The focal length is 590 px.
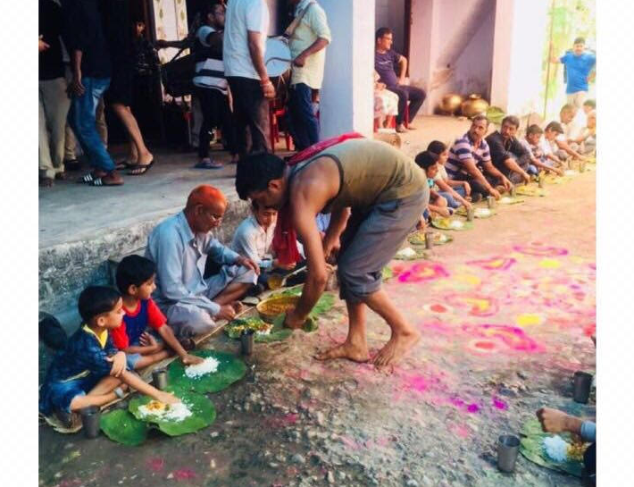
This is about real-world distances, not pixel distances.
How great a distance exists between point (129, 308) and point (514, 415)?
6.81ft

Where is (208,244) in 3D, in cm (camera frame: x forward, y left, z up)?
(387, 71, -1)

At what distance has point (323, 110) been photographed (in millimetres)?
6961

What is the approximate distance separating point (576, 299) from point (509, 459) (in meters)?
2.15

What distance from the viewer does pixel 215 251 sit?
3.97m

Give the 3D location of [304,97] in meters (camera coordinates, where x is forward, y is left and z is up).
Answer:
(6.06, 0.13, 1.49)

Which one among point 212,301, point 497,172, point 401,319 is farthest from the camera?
point 497,172

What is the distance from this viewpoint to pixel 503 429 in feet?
8.97

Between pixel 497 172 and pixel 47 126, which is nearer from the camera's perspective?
pixel 47 126

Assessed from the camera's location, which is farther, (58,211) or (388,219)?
(58,211)

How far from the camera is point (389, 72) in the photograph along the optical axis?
28.9 feet

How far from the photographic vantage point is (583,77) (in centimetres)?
1083

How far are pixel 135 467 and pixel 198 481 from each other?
0.99 feet

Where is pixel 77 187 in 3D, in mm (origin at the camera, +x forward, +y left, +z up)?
(5177, 2096, 492)

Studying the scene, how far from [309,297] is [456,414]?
918 millimetres

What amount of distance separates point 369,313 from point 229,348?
103 cm

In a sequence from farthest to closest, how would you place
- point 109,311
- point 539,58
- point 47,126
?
point 539,58 > point 47,126 > point 109,311

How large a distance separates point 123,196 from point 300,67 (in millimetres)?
2307

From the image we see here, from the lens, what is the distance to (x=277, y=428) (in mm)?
2779

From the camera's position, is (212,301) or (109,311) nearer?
(109,311)

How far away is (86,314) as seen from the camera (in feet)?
9.25

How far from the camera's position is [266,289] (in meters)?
4.51

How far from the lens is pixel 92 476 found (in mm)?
2482
